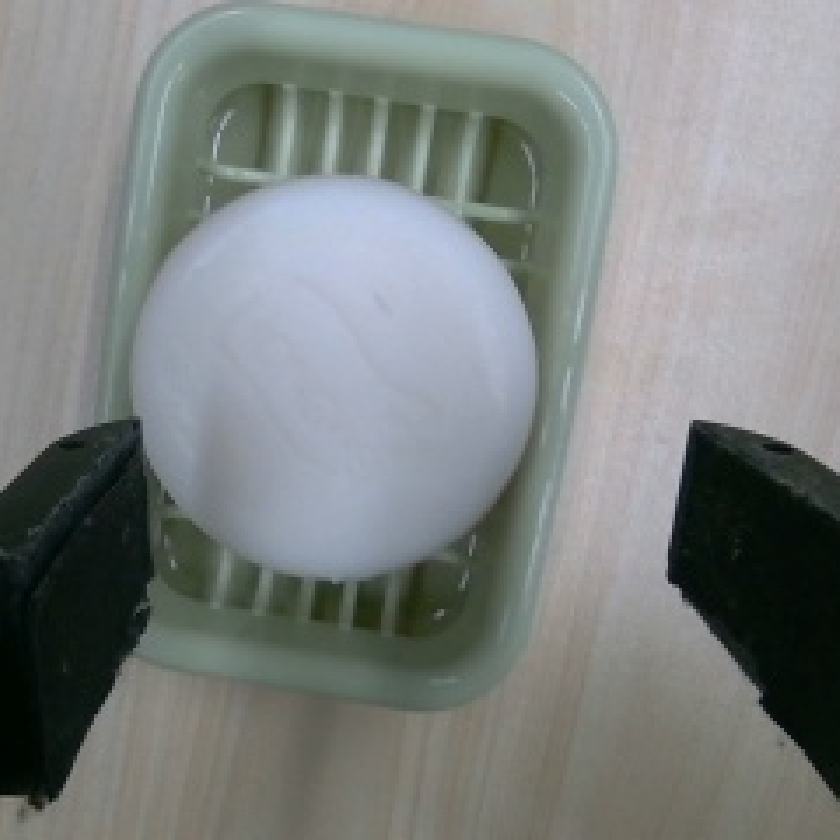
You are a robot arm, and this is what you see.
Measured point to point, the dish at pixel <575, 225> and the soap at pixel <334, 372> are 5.2 cm apart.
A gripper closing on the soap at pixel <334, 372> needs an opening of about 6.3 cm.
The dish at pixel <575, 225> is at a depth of 13.1 cm.
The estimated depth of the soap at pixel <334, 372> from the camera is 11.5 cm.
